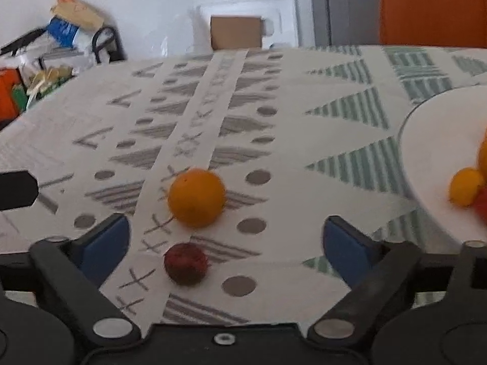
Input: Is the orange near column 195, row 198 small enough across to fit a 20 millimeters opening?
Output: nope
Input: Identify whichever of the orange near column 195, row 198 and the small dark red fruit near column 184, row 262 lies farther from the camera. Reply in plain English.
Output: My answer is the orange.
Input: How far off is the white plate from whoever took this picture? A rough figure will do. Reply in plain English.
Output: Around 240 millimeters.
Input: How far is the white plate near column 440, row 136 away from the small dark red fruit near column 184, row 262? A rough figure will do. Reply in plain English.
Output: Somewhere around 194 millimeters.
